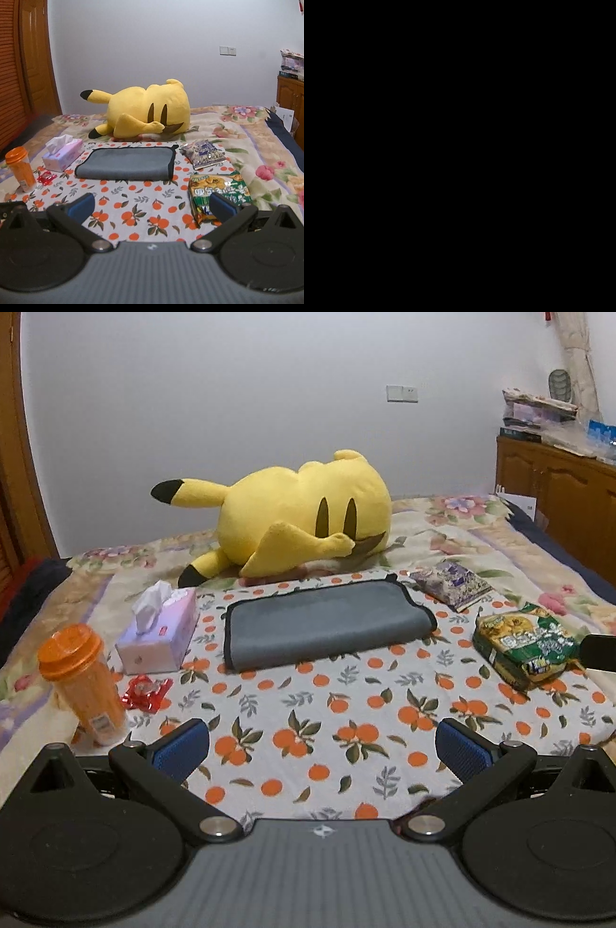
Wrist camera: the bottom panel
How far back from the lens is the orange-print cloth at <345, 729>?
That's 37.0 cm.
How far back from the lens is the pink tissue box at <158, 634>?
That's 45.9 cm.
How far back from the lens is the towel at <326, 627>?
That's 50.7 cm.
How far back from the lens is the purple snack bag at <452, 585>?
That's 57.2 cm.
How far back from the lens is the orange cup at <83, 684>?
That's 31.3 cm.
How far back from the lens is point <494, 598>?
That's 57.7 cm.
